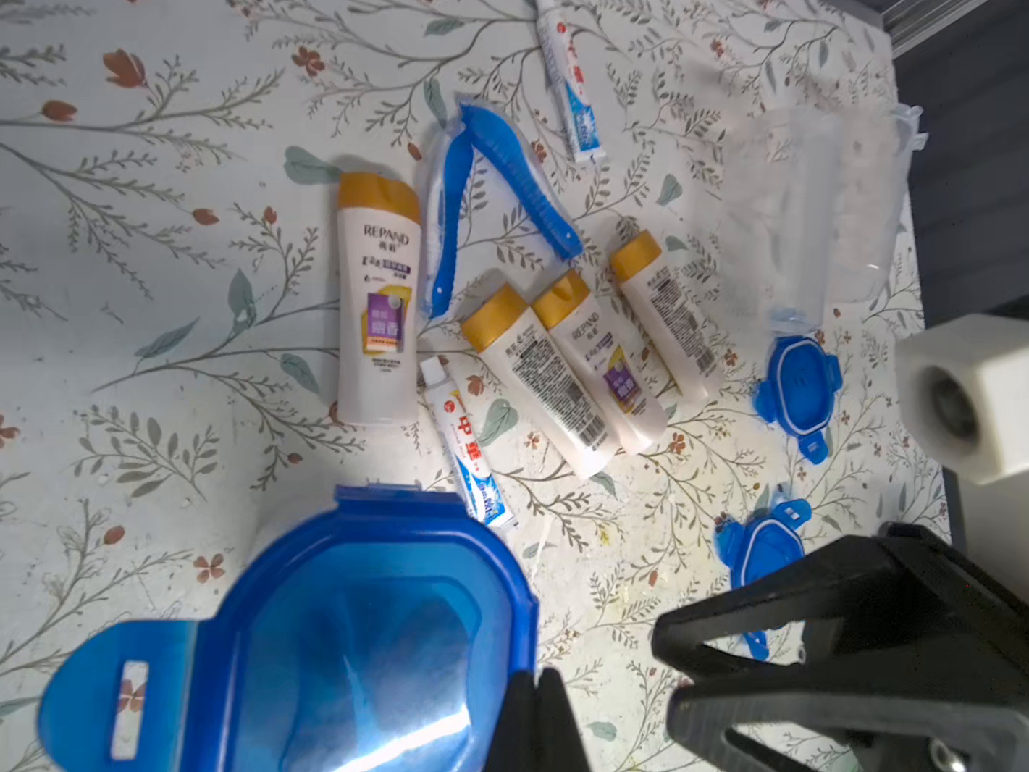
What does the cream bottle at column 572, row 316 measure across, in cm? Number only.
3.4
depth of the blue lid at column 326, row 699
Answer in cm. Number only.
10.8
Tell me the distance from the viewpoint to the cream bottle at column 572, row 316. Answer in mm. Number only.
296
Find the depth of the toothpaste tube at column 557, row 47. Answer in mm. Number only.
312
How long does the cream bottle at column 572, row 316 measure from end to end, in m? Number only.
0.116
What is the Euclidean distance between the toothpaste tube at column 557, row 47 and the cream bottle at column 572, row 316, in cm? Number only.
16.6
